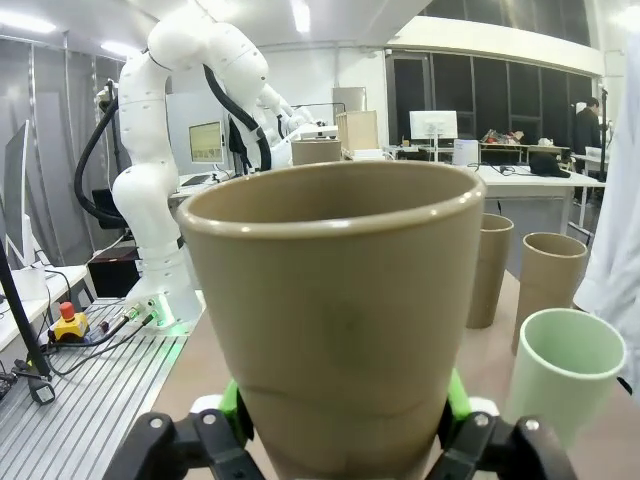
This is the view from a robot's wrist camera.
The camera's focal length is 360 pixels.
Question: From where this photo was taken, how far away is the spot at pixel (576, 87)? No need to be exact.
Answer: Around 4909 mm

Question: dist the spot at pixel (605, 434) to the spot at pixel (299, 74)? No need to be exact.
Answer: Around 5662 mm

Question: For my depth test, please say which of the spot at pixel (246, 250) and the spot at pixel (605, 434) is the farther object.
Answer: The spot at pixel (605, 434)

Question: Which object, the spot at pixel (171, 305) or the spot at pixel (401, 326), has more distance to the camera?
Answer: The spot at pixel (171, 305)

